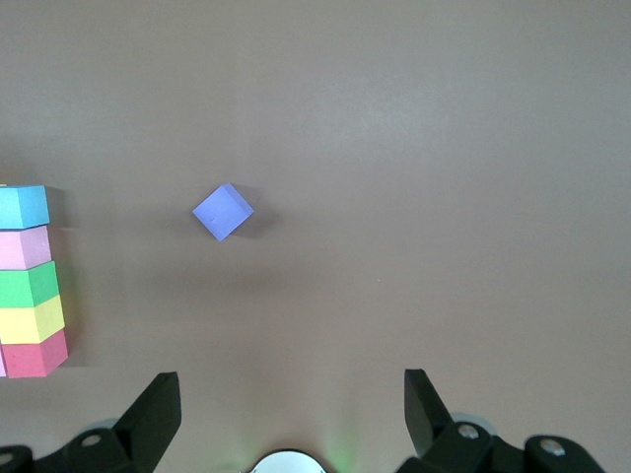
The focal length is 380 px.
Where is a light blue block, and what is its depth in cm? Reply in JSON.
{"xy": [23, 202], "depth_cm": 56.4}
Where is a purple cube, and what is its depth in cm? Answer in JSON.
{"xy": [224, 209], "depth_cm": 55.9}
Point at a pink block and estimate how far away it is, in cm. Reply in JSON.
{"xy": [25, 248], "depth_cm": 57.2}
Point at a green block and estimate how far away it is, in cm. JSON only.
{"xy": [30, 288], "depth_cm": 57.8}
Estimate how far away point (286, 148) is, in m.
0.600
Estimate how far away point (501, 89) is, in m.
0.585
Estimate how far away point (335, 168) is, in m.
0.607
